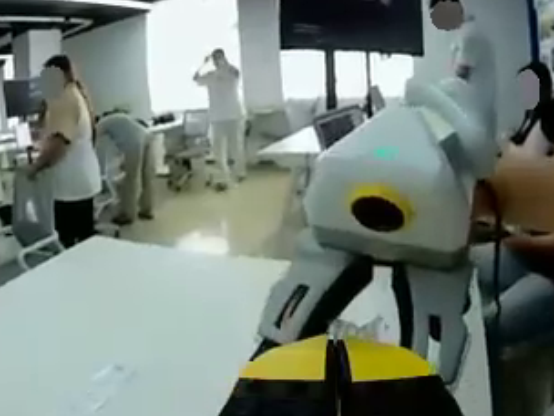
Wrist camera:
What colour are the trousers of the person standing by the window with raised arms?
White
distance the office at pixel (71,146) and the spot at pixel (512,404)
Use a full sentence.
Measured point to point, the office at pixel (71,146) and the spot at pixel (512,404) are 221.6 centimeters apart.
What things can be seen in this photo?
A robot arm with a gripper, white tables, chairs, several people, dark screens and bright windows are in view.
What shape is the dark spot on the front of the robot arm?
It is a rounded oval.
camera distance: the spot at pixel (512,404) less than the spot at pixel (190,389)?
No
What's the depth of the spot at pixel (168,338) in this frame? Use a full sentence.
From where the picture was taken, the spot at pixel (168,338) is about 70.8 centimeters away.
Figure out whether the spot at pixel (514,33) or the office at pixel (71,146) is nearer the camera. Use a full sentence.
The office at pixel (71,146) and the spot at pixel (514,33) differ in depth, and the closer of them is the office at pixel (71,146).
